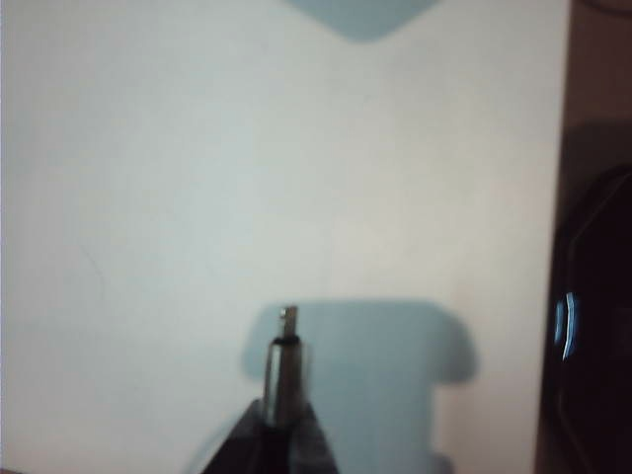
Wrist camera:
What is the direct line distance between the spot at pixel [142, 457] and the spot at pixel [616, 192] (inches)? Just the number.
8.0
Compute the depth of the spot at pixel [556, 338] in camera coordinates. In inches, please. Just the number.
6.0
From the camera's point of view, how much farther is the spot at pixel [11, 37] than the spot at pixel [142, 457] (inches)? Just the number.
1.4
